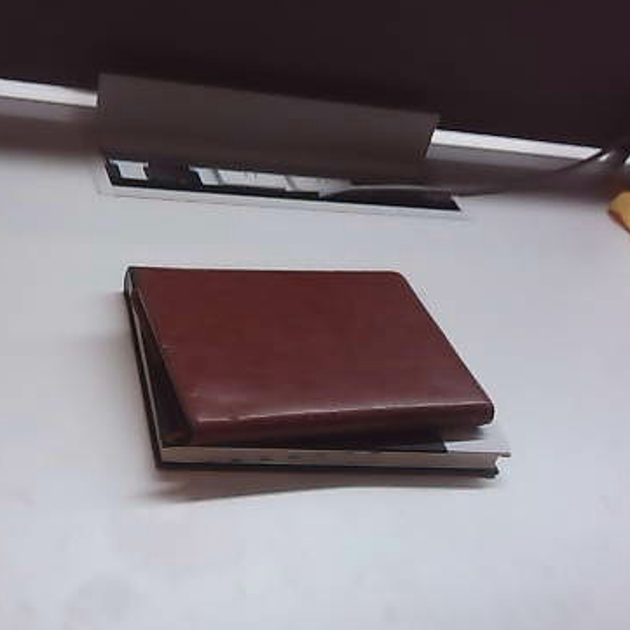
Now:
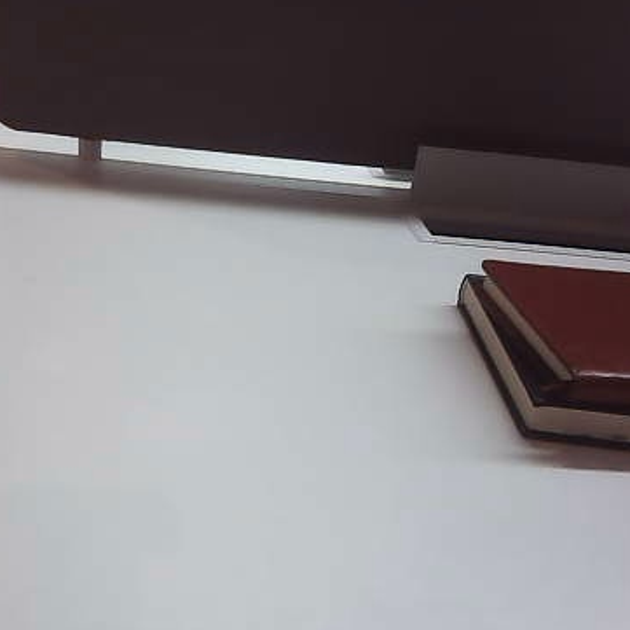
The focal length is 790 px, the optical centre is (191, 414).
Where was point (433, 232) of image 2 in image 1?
[114, 182]
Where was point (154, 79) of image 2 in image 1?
out of view
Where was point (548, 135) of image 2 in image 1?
[227, 62]
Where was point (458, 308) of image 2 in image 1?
[124, 297]
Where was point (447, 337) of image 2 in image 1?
[109, 340]
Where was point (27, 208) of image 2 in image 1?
out of view
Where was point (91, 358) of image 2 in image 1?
out of view
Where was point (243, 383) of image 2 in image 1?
out of view
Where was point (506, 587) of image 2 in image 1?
out of view
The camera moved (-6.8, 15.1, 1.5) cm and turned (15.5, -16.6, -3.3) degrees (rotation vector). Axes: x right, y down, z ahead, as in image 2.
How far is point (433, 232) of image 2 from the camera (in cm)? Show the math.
In image 1: (114, 182)
Lens distortion: small
Corrected for the turn = (114, 182) rotated by (-15.5, 16.6, 3.3) degrees = (352, 404)
Disparity in y = 404 - 232 = 172 px
Pixels from centre = 404 - 414 = -10 px
Depth = (focal length * move down - pixels from centre * move ahead) / disparity = (790 * 15.1 - (-10) * 1.5) / 172 = (11929 - (-15)) / 172 = 11944 / 172 = 69.4 cm
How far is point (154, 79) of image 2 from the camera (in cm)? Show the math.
In image 1: out of view, so can't triangulate
Depth by eye ~ 73.6 cm
